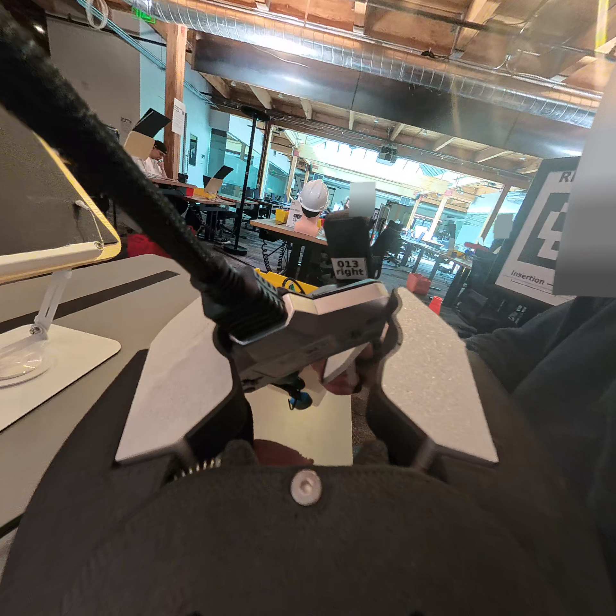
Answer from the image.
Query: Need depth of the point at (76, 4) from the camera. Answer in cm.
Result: ~450.3 cm
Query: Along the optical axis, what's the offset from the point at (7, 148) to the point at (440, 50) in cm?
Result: ~288.6 cm
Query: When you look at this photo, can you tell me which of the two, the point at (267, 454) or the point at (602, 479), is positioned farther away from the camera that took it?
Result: the point at (267, 454)
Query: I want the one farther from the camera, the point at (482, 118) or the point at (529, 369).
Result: the point at (482, 118)
